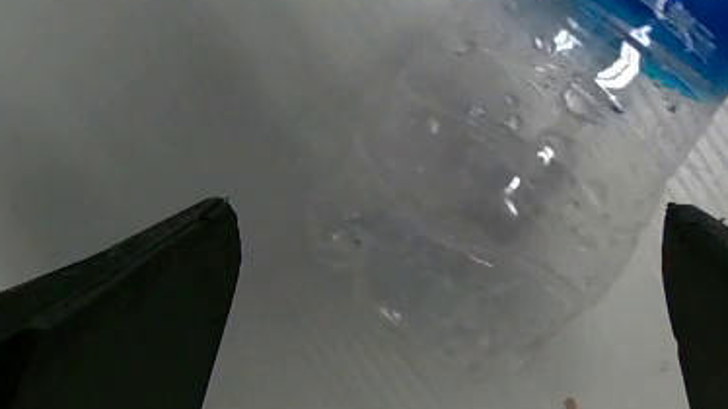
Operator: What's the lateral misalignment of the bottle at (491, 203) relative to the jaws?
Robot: right 1.0 cm
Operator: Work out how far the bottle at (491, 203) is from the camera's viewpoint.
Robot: roughly 21.2 cm
